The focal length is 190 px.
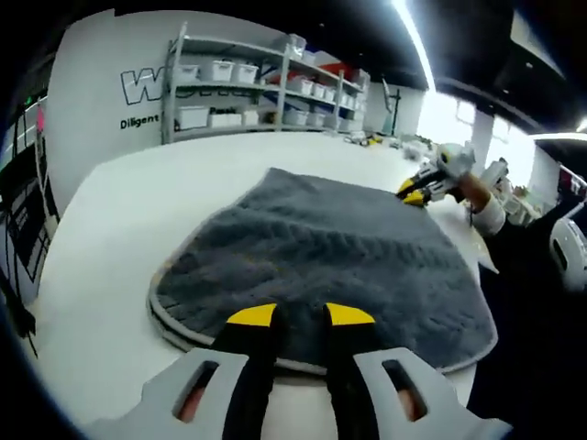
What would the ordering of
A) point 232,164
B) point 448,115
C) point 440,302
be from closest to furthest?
point 440,302
point 232,164
point 448,115

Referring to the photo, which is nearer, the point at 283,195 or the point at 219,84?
the point at 283,195

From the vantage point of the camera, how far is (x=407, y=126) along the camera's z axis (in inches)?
188.70

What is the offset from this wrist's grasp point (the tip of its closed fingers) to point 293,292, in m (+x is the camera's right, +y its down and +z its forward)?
(0.000, 0.007, 0.021)

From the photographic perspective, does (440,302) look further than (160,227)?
No

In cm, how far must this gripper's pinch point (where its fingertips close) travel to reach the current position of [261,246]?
7.8

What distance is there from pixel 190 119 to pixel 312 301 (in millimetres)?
2420

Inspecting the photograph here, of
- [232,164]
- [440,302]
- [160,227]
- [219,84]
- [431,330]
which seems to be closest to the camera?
[431,330]

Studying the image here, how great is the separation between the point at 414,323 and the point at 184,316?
0.18 metres

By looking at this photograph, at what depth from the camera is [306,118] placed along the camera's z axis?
10.620 ft

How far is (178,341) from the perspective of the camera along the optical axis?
0.321 ft

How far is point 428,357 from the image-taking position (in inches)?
3.53

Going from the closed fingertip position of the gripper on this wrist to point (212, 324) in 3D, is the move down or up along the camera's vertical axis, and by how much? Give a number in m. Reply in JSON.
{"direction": "down", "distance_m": 0.024}

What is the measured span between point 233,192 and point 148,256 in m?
0.19

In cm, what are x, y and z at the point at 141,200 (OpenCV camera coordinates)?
(-28.1, -3.5, 26.9)

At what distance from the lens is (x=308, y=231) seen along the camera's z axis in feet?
0.67

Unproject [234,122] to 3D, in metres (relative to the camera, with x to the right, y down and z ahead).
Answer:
(-0.838, -1.300, 2.282)

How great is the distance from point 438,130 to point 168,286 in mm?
6513

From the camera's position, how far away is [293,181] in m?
0.36

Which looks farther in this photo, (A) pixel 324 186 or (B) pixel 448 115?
(B) pixel 448 115

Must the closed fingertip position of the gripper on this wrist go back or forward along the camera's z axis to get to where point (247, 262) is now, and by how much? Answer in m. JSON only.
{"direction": "forward", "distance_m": 0.045}

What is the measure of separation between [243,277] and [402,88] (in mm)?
6766

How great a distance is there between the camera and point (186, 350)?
95 millimetres

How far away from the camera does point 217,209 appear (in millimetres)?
268

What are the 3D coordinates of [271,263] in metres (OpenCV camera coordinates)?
(-0.024, 0.040, 0.174)

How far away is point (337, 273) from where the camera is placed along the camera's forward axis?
168mm

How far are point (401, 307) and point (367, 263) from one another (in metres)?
0.06
